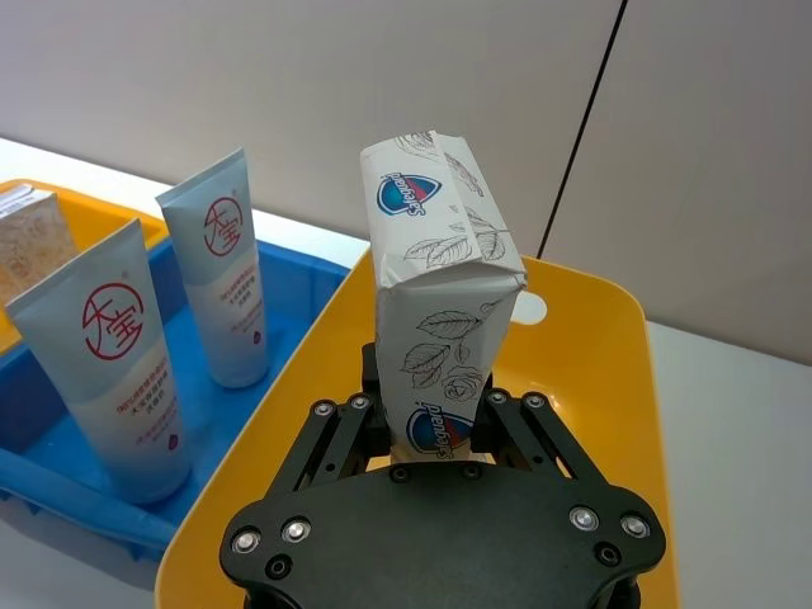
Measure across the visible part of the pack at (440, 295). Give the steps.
Physical size: about 3.2 cm
Endpoints: (378, 301), (520, 289)
Size in the image = sqrt((520 - 378)^2 + (301 - 289)^2) = 143 px
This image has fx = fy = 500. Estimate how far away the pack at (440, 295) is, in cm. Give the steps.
Distance from the camera = focal length * physical size / size in the image = 500 * 3.2 / 143 = 11.2 cm
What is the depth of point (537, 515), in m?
0.108
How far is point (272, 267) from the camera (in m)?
0.431
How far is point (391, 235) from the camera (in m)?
0.119
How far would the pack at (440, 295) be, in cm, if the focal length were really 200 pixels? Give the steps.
Distance from the camera = focal length * physical size / size in the image = 200 * 3.2 / 143 = 4.5 cm
